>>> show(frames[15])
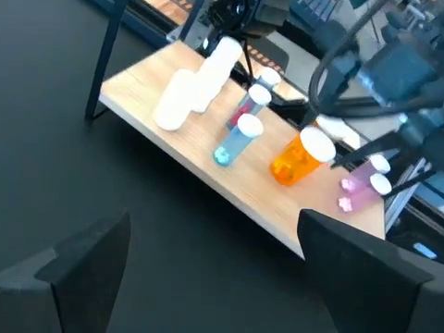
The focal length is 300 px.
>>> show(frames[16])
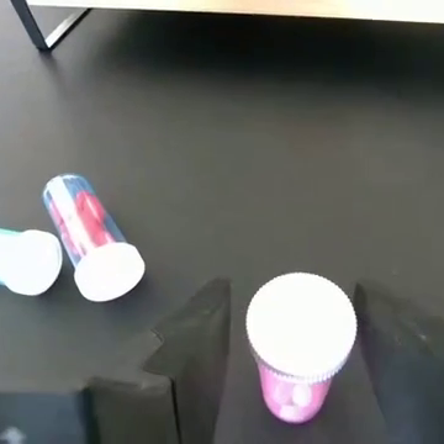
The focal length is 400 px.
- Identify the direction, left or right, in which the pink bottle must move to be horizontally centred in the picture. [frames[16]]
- left
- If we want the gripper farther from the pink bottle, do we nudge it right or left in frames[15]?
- left
